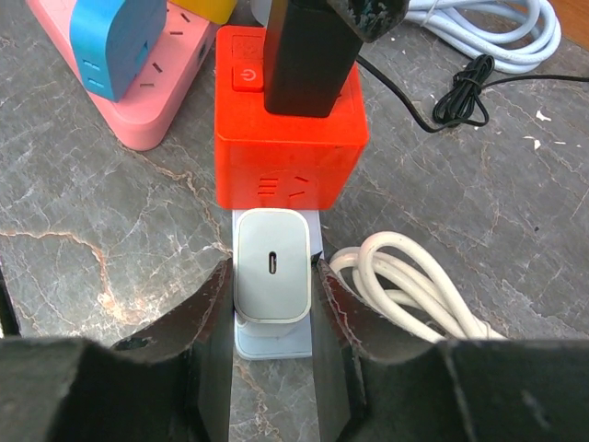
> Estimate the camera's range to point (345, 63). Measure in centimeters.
12.6 centimeters
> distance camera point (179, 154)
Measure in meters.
0.241 meters
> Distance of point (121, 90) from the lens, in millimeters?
203 millimeters
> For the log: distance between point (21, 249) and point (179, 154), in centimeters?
10.2 centimeters
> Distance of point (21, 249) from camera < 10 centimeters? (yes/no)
no
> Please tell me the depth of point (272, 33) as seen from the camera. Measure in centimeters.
13.0 centimeters
